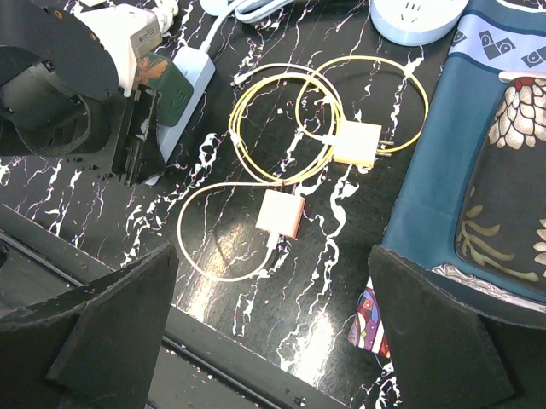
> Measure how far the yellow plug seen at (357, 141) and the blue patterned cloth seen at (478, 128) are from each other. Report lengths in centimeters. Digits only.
12.6
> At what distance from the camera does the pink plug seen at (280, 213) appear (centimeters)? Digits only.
34.5
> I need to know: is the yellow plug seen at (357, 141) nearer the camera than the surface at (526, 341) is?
Nope
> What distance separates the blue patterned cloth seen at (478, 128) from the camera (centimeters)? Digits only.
33.9
